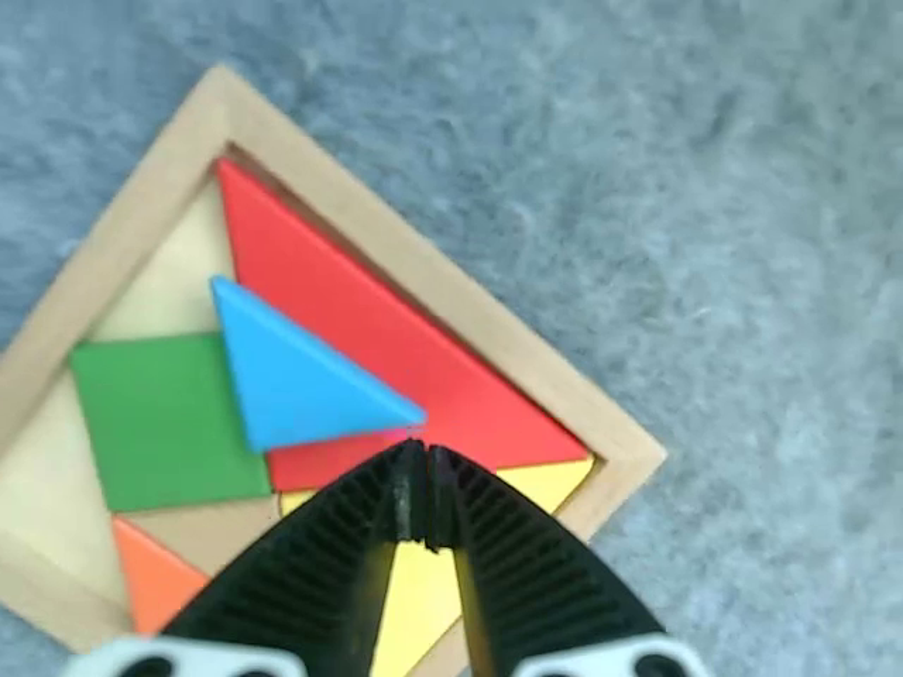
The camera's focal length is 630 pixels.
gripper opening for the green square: 1.2 in
